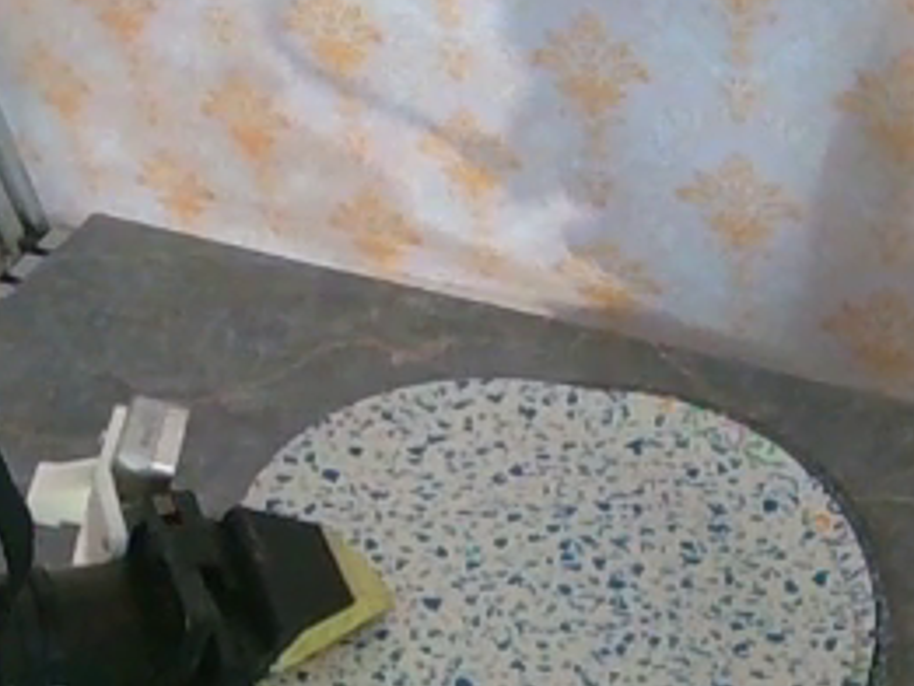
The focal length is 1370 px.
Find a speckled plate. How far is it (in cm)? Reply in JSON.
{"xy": [628, 649], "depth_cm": 55.2}
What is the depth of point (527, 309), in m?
0.756
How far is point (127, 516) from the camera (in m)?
0.502
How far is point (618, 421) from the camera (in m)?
0.641
